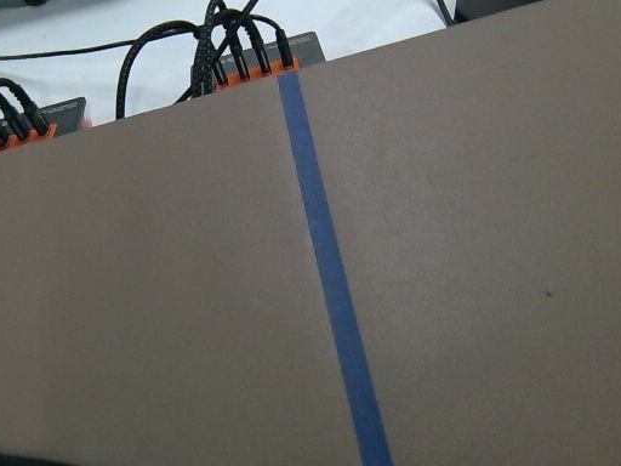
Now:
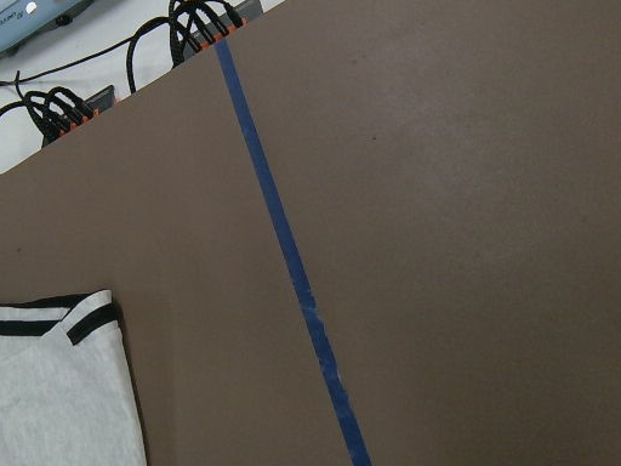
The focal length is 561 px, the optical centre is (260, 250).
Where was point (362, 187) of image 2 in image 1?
[522, 375]
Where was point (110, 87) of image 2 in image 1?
[80, 101]
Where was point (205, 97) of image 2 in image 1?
[249, 151]
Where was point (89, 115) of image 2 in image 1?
[40, 131]
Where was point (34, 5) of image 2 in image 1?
out of view
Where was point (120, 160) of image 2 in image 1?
[83, 216]
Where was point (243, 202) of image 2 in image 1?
[293, 344]
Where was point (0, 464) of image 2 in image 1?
out of view
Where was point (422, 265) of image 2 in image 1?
out of view
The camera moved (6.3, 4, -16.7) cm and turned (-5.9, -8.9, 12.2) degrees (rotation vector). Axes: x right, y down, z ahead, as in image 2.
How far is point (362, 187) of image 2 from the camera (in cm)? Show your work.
Same point in image 1: (522, 375)
Lens distortion: small
Corrected for the turn = (522, 375) rotated by (5.9, 8.9, -12.2) degrees = (649, 253)
Shift in x = 649 − 362 = 287 px
Pixels from centre = 649 − 260 = 389 px
Depth = (focal length × move right − pixels from centre × move ahead) / shift = (561 × 6.3 − 389 × (-16.7)) / 287 = (3534.3 − (-6496.3)) / 287 = 10030.6 / 287 = 34.9 cm
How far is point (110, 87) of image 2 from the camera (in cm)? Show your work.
Same point in image 1: (80, 101)
Lens distortion: small
Corrected for the turn = (80, 101) rotated by (5.9, 8.9, -12.2) degrees = (135, 78)
Shift in x = 135 − 110 = 25 px
Pixels from centre = 135 − 260 = -125 px
Depth = (focal length × move right − pixels from centre × move ahead) / shift = (561 × 6.3 − (-125) × (-16.7)) / 25 = (3534.3 − 2087.5) / 25 = 1446.8 / 25 = 57.9 cm
